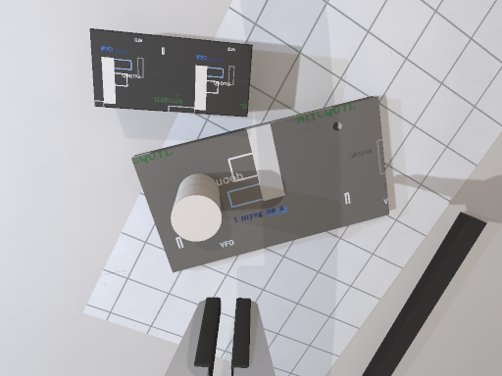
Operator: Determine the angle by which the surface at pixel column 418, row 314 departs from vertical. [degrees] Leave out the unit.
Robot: 90
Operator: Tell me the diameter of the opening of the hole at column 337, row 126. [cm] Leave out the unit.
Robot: 0.7
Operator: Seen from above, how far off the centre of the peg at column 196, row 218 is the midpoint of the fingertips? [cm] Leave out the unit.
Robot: 1.6
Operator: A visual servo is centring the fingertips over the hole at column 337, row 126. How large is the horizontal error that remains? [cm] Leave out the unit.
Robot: 11.0
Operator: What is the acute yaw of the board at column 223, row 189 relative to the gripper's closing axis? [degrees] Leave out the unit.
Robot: 14
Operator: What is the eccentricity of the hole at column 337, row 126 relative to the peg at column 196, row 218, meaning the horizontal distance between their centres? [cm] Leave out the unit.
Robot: 12.4
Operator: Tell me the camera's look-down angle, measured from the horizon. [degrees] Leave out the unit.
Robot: 71
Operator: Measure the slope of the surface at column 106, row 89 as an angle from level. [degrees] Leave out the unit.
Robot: 0
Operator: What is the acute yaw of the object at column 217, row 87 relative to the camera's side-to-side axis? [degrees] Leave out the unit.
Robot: 4
